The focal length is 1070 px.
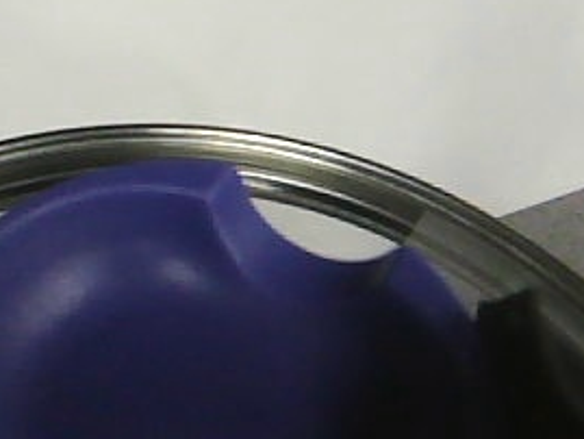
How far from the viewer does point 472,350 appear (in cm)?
11.7

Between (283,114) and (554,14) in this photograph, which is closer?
(283,114)

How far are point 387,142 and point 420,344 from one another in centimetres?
44.2

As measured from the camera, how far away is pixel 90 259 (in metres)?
0.124

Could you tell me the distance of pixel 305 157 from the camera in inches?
7.97

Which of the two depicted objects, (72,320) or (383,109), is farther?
(383,109)

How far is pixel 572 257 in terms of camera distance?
24.43 inches

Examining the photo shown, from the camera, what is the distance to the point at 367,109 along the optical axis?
53.5cm

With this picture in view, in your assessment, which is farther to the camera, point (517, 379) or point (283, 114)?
point (283, 114)

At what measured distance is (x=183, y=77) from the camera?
1.507ft

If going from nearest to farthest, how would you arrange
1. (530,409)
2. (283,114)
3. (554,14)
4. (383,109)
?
(530,409) < (283,114) < (383,109) < (554,14)

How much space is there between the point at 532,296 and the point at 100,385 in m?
0.048

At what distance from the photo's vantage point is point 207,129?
0.206 m

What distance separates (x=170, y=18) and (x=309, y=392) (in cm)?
34.1

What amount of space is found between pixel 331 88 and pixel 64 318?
0.401 metres

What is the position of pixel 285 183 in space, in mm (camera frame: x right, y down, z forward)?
(-1, -7, 199)

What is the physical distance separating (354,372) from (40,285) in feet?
0.118

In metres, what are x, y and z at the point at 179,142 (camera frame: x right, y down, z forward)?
(-0.021, -0.014, 0.203)

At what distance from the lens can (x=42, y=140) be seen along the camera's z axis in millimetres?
200

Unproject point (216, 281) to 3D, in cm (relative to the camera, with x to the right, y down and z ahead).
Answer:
(-0.9, 0.7, 12.6)

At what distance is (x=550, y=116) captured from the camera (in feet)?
2.045

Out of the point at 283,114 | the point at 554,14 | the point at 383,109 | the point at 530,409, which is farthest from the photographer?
the point at 554,14

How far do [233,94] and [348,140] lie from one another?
81 millimetres
